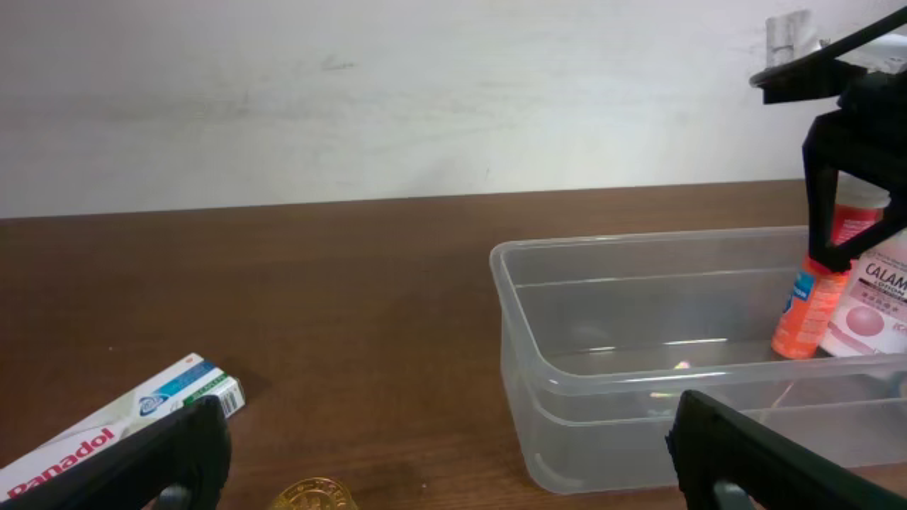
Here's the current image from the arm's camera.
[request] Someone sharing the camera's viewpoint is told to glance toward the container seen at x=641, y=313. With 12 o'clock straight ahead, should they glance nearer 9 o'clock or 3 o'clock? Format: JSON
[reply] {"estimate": "3 o'clock"}
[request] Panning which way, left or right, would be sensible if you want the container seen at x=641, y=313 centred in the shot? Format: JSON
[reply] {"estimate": "right"}
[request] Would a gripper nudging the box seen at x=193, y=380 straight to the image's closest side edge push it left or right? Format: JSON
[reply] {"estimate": "left"}
